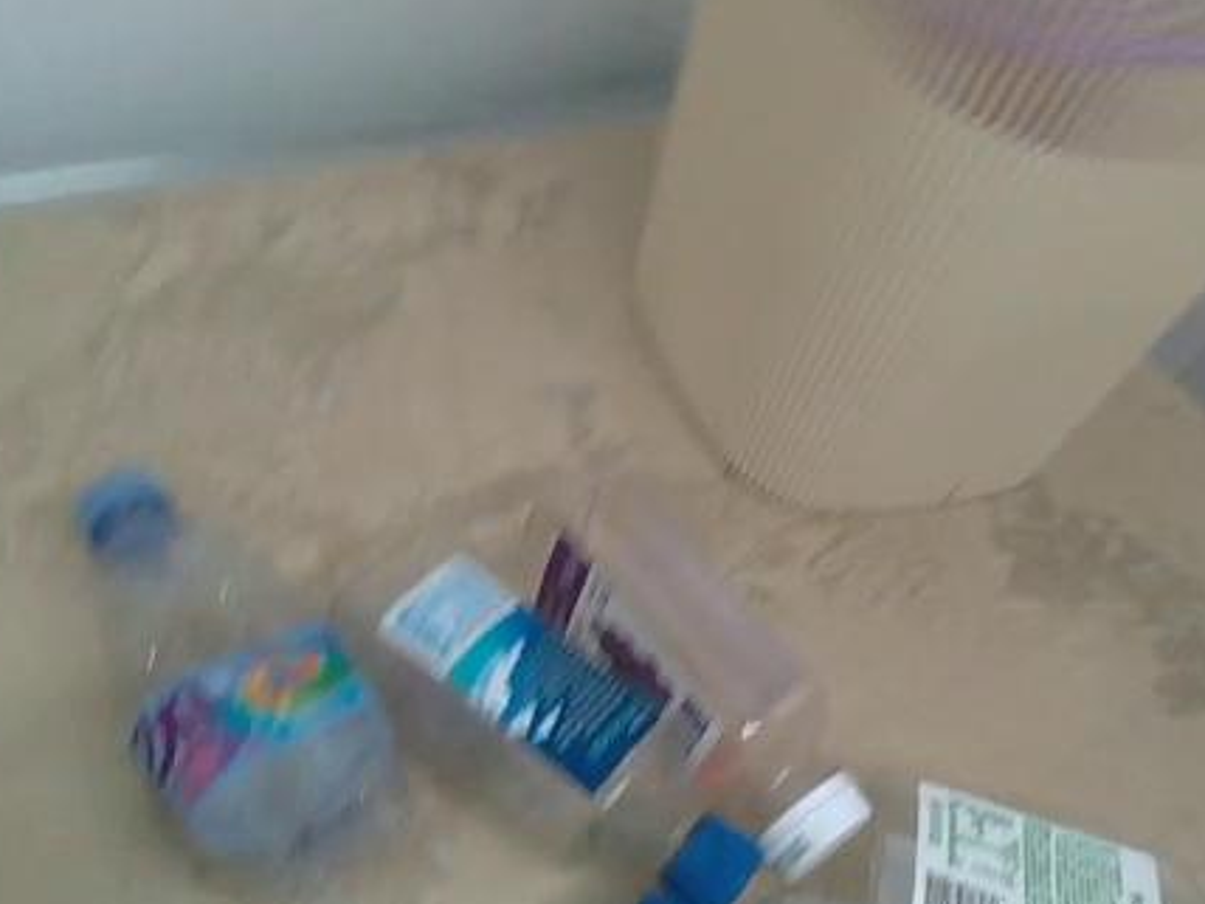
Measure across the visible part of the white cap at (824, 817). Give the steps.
Actual span ≈ 3.8 cm
Edges: (771, 865), (858, 789)
Span in the image = √((858 − 771)² + (865 − 789)²) = 116 px
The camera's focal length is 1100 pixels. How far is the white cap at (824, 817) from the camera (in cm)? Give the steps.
Distance = focal length × actual span ÷ span in the image = 1100 × 3.8 ÷ 116 = 36.0 cm
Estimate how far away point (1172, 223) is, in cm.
40.3
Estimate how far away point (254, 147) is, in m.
0.594
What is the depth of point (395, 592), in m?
0.363
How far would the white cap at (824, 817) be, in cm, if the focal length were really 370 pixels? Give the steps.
Distance = focal length × actual span ÷ span in the image = 370 × 3.8 ÷ 116 = 12.1 cm
